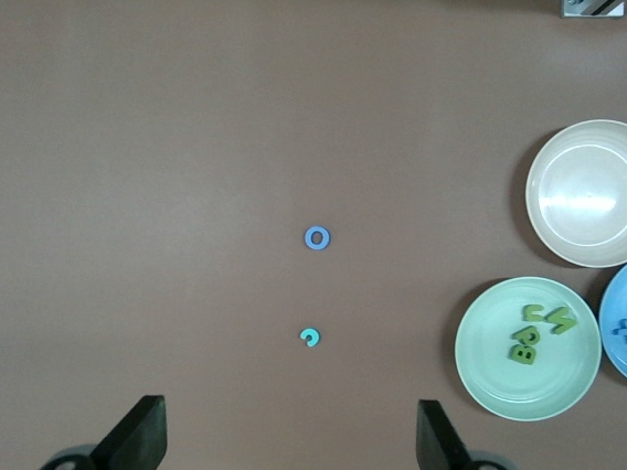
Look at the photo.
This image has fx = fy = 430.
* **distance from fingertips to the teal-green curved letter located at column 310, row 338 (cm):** 43.7
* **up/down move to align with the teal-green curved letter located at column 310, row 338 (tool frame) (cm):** 8.7 down
